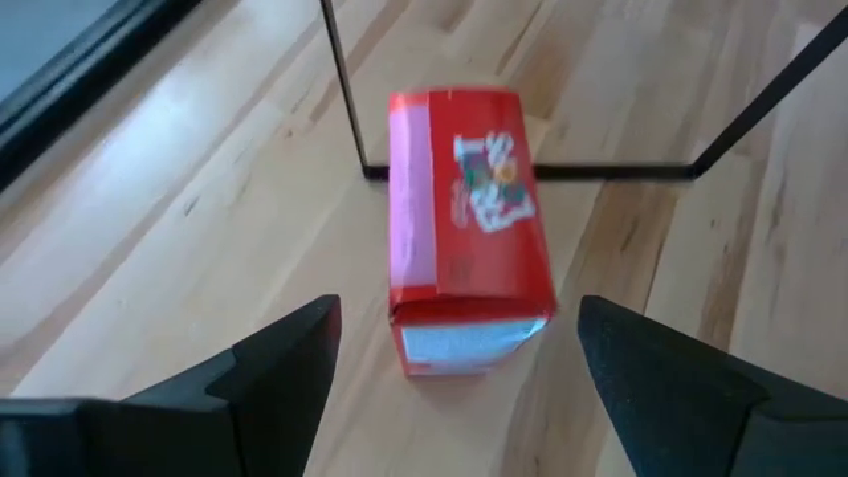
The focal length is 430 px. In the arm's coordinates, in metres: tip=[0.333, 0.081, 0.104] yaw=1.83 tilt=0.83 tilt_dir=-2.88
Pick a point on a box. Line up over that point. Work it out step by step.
Box: at (472, 297)
Spot straight below the gripper: (466, 317)
Offset right in the picture ≈ 0.001 m
Offset up in the picture ≈ 0.002 m
Picture right, in the arm's axes = (cos(yaw), sin(yaw)) = (cos(1.83), sin(1.83)) = (-0.256, 0.967)
Picture up, in the arm's axes = (-sin(yaw), cos(yaw)) = (-0.967, -0.256)
Move = offset right × picture right + offset up × picture up = 0.001 × (-0.256, 0.967) + 0.002 × (-0.967, -0.256) = (-0.002, 0.000) m
Goal = tip + move = (0.333, 0.081) + (-0.002, 0.000) = (0.331, 0.081) m
Length of the move = √((-0.002)² + 0.000²) = 0.002 m
Lined up before the move (within 0.02 m)? 0.002 < 0.02, so yes
